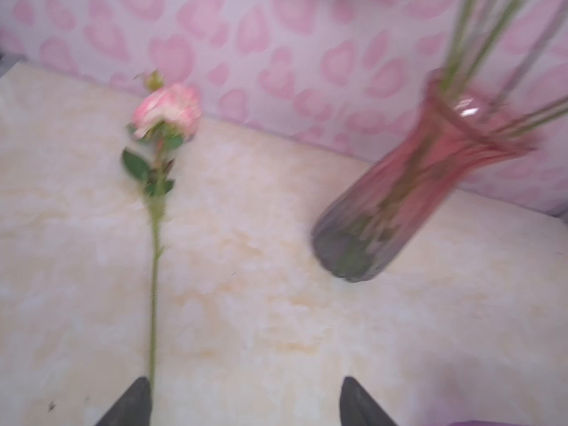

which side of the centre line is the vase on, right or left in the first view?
right
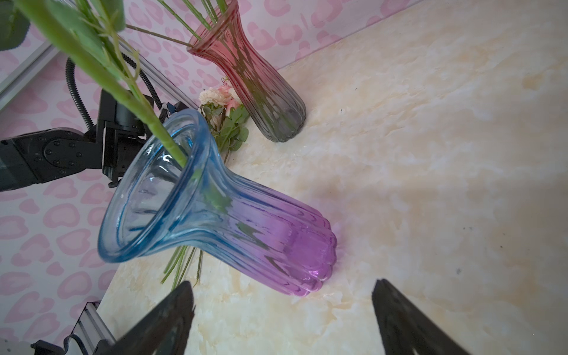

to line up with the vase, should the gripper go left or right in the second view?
left
